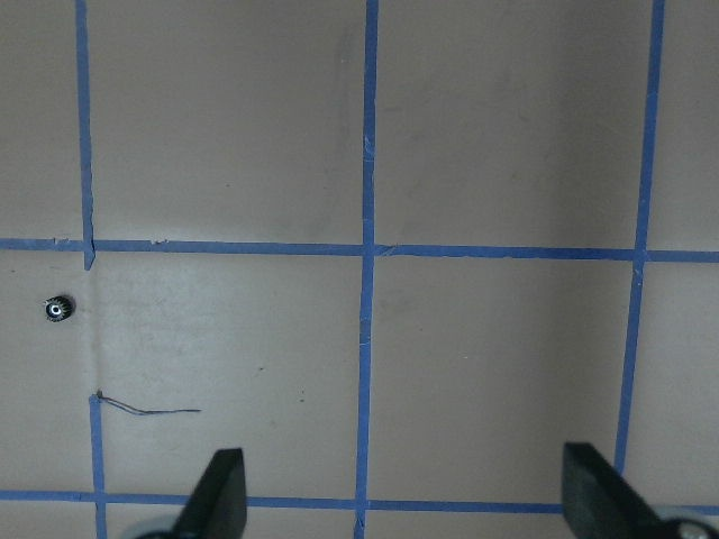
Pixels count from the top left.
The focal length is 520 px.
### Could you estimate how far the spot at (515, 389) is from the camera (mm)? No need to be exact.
It's roughly 475 mm from the lens.

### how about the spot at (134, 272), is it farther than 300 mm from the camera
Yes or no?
yes

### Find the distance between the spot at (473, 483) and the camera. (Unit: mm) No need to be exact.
488 mm or so.

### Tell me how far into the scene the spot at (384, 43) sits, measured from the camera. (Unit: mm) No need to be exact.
It's 435 mm away.

